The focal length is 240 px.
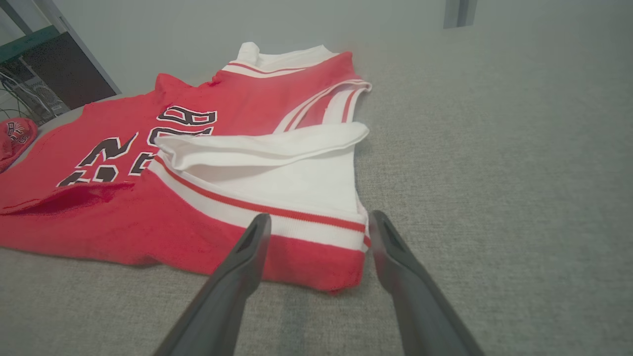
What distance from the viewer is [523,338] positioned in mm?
88

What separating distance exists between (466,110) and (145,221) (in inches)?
8.98

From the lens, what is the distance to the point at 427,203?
0.131 m

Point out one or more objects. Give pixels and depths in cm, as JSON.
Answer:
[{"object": "white sleeve", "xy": [296, 183], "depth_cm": 13.9}]

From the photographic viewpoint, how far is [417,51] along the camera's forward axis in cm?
25.9

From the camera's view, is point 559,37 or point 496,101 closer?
point 496,101

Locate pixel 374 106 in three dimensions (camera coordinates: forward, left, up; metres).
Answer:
(0.198, -0.048, 0.057)

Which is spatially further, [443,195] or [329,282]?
[443,195]

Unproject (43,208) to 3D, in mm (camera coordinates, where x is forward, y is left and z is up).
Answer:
(181, 211, -25)

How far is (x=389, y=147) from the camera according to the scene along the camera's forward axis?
0.162 metres

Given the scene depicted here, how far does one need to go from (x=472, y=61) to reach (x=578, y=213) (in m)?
0.167

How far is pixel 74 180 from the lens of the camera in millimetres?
212

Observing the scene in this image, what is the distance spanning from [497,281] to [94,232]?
227mm

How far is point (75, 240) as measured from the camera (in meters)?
0.155

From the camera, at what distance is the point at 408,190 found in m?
0.138

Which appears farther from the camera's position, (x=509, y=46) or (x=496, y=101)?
(x=509, y=46)

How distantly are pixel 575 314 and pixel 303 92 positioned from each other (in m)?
0.220

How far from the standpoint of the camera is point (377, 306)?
10.2cm
